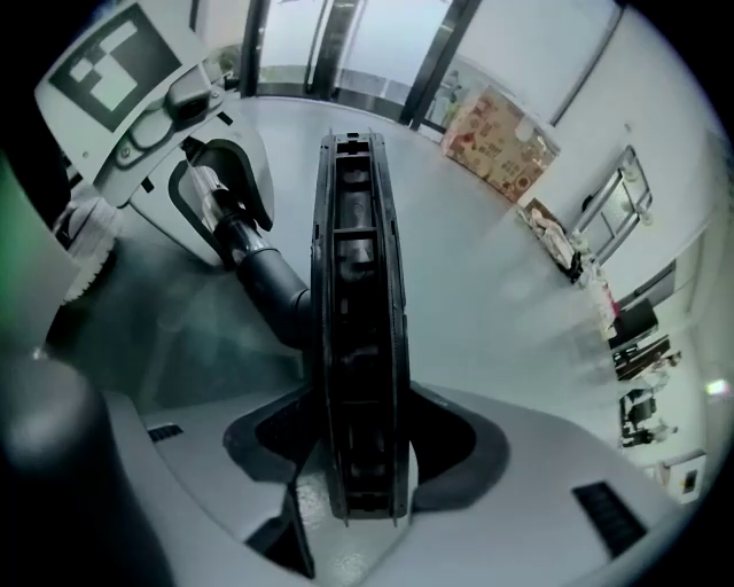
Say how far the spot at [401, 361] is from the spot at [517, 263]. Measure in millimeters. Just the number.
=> 435
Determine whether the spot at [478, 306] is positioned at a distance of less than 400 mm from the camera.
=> Yes.
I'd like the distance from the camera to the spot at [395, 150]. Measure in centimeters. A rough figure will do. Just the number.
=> 46
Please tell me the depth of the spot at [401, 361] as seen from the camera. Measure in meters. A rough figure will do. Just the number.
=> 0.08
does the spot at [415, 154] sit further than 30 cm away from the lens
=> Yes.
